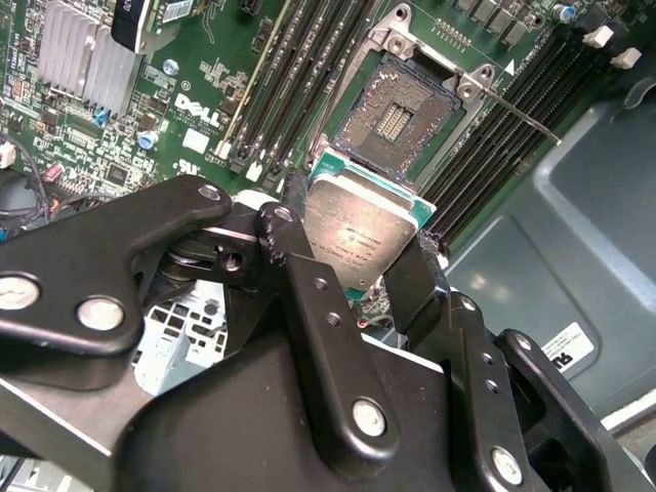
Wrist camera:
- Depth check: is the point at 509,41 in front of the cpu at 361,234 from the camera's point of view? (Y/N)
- N
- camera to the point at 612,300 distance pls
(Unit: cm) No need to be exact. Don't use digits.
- seventeen centimetres
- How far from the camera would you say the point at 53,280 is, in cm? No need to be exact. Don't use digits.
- six centimetres
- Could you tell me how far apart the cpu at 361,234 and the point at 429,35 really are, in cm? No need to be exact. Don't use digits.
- thirteen centimetres
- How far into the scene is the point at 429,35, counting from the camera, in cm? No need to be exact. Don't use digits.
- twenty-one centimetres
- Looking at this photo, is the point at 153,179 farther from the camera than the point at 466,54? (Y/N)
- Y
